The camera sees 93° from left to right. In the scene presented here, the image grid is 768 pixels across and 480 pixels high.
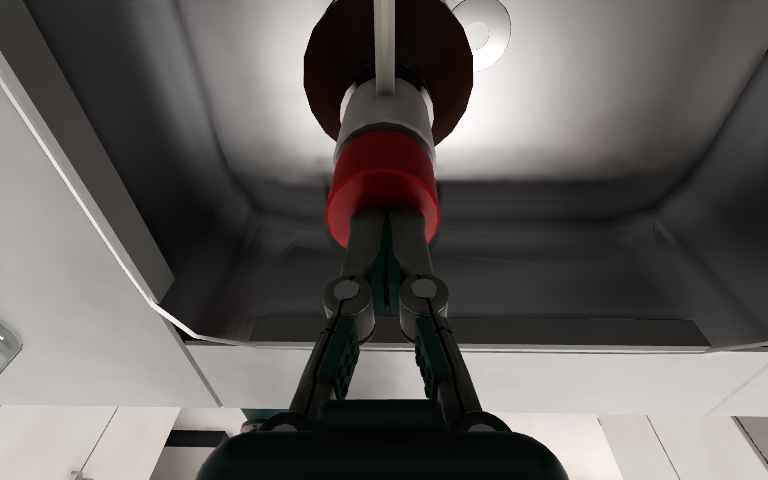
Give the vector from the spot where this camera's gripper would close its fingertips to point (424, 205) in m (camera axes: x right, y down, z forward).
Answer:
(0.012, -0.013, 0.002)

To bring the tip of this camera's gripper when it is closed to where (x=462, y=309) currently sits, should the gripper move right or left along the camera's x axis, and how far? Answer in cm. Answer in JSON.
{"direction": "right", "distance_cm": 7.8}

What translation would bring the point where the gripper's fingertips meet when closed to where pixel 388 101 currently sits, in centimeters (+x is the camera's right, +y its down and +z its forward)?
(0.1, -6.0, 3.4)

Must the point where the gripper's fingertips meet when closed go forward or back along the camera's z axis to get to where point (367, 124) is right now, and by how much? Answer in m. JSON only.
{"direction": "forward", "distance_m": 0.020}

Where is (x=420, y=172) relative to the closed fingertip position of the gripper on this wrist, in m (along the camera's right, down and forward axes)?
(0.011, -0.024, 0.002)

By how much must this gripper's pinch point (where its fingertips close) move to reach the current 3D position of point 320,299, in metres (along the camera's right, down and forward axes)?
(-0.067, 0.060, 0.260)

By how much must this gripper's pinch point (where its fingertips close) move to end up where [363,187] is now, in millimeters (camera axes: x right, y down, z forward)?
(-8, -19, -2)

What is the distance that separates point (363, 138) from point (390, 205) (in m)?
0.030

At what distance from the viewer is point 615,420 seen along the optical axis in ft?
6.284

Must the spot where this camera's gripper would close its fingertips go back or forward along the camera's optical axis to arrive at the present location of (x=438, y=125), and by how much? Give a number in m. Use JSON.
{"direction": "forward", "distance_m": 0.108}

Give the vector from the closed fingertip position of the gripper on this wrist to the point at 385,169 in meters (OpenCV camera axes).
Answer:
(-0.001, -0.024, -0.005)

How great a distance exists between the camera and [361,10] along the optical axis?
0.200 metres

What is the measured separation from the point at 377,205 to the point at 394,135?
30 mm

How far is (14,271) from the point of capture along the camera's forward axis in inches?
10.96

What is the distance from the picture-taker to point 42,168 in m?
0.220

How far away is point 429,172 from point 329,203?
0.037m

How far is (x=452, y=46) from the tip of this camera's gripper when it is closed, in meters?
0.149

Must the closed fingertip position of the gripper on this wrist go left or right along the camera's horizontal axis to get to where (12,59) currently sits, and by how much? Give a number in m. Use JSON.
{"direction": "left", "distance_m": 0.190}

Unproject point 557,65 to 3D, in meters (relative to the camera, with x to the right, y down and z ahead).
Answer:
(0.169, -0.170, 0.357)

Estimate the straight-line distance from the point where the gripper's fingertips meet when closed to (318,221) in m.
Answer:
0.372
